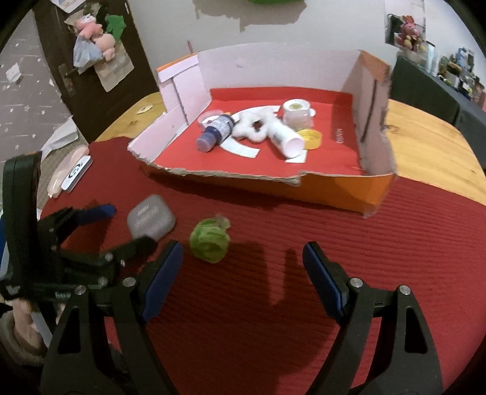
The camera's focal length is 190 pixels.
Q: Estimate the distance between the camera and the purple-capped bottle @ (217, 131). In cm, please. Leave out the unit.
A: 21.8
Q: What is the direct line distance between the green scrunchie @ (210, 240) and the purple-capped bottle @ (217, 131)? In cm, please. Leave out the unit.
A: 14.0
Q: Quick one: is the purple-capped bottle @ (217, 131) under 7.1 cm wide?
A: yes
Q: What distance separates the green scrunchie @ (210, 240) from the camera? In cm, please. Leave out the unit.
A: 13.2
